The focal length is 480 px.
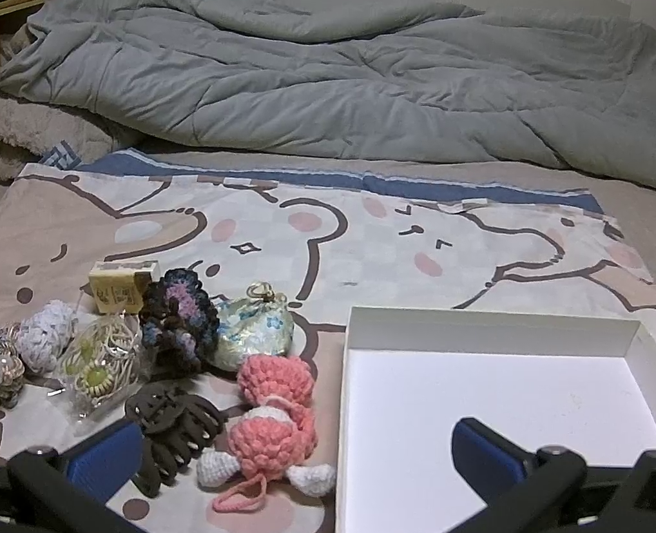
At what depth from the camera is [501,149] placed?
2.827 feet

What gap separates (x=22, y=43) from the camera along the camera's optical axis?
721 millimetres

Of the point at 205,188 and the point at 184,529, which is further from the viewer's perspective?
the point at 205,188

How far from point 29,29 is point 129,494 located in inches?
33.48

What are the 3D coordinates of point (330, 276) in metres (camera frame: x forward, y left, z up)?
(0.543, -0.003, -0.011)

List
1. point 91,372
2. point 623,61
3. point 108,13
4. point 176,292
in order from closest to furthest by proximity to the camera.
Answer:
point 91,372, point 176,292, point 108,13, point 623,61

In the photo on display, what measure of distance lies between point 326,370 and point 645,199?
781 mm

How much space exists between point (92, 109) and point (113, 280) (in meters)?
0.493

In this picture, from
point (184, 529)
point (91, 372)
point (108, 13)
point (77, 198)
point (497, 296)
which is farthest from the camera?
point (108, 13)

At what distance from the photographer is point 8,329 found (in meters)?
0.397

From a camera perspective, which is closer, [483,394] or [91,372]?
[91,372]

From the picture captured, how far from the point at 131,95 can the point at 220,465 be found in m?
0.694

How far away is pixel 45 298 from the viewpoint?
48.5cm

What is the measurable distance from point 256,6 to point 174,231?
787 millimetres

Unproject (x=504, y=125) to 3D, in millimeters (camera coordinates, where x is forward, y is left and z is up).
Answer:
(848, -337, 271)

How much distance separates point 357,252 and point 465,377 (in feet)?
0.722

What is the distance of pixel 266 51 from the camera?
3.134 ft

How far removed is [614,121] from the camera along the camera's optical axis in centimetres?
86.9

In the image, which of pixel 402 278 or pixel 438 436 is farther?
pixel 402 278

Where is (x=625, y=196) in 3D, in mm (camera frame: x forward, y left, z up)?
(803, -582, 146)

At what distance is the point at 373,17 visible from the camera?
1.067 m

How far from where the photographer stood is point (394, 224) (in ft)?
2.090

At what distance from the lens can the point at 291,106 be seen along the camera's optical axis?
2.739ft
